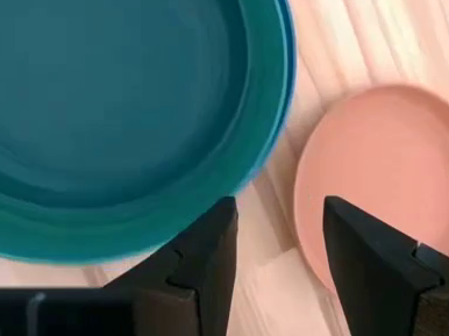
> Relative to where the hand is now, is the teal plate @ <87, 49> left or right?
Confirmed: left.
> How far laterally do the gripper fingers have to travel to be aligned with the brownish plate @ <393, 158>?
Something like 11.4 cm right.
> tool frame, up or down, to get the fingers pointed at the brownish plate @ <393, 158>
Move the gripper down.
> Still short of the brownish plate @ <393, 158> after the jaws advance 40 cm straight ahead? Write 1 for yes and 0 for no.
0
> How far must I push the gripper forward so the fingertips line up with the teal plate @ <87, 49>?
Roughly 14.3 cm.
